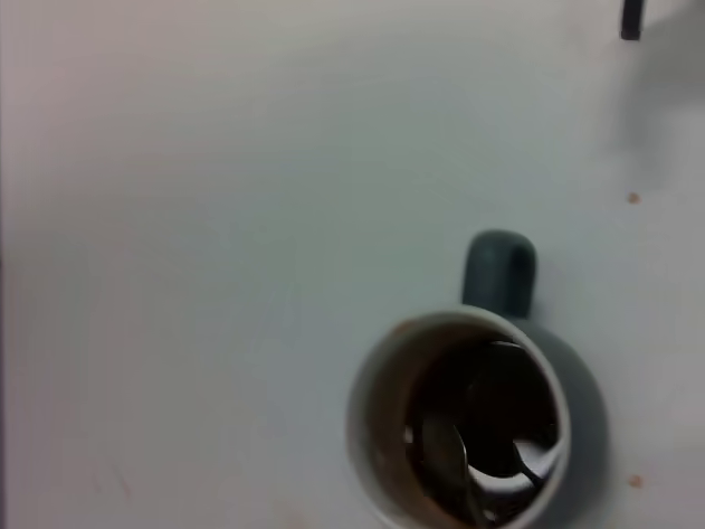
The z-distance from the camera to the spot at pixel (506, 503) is 28.5 cm.
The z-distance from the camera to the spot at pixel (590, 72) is 32.9 cm.
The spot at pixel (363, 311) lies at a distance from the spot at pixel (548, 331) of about 9.2 cm.
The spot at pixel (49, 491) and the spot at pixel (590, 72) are 37.9 cm apart.
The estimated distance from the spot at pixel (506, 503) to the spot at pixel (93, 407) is 25.1 cm.
